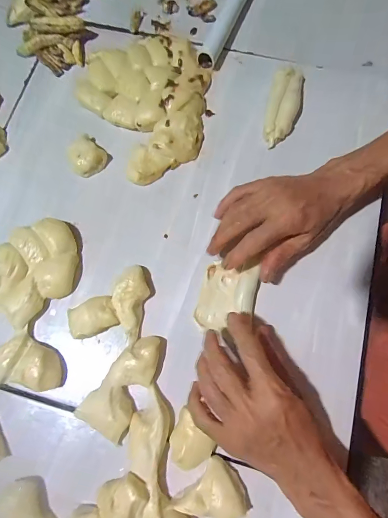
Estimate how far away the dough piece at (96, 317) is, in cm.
33.2
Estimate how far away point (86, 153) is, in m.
0.376
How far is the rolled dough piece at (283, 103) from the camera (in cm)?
40.5
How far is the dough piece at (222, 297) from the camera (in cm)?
33.9
